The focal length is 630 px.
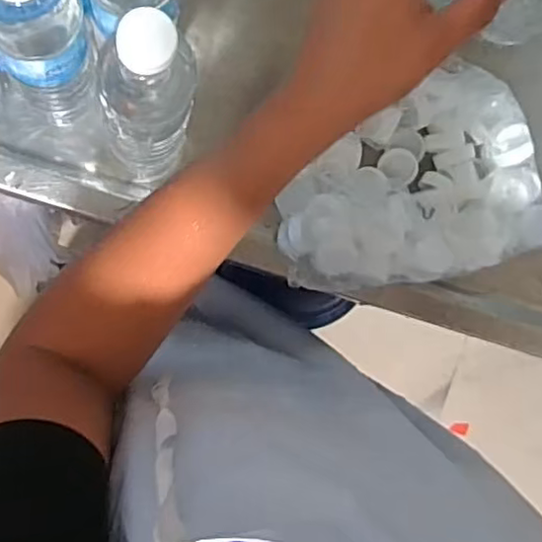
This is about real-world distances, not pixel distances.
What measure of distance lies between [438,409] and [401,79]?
4.209ft

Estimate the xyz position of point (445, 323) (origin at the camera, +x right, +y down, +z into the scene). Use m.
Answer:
(0.146, 0.045, 0.567)

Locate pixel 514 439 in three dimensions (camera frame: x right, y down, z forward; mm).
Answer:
(556, 394, 1565)

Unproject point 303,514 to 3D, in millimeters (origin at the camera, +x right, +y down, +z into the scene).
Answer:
(12, 100, 262)

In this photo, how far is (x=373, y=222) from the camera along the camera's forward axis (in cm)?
52.2

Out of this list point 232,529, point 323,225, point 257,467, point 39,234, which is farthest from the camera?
point 39,234

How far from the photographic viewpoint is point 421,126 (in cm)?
53.2

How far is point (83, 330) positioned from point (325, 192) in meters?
0.239

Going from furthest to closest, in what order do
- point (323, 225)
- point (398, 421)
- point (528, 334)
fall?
point (528, 334)
point (323, 225)
point (398, 421)

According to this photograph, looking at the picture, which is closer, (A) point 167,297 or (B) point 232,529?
(B) point 232,529

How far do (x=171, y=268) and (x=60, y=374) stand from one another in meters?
0.091

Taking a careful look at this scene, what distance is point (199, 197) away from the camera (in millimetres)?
350

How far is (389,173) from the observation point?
541mm

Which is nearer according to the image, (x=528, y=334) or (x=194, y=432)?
(x=194, y=432)

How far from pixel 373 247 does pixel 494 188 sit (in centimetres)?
10.3

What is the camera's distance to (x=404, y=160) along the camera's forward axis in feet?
1.761

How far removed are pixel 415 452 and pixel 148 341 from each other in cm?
16.6

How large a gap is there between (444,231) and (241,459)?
0.301 m

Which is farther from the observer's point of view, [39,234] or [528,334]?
[39,234]

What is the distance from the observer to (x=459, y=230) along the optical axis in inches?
20.93

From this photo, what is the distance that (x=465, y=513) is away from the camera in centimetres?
30.4

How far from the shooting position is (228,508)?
0.257 m

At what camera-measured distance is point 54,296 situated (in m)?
0.352
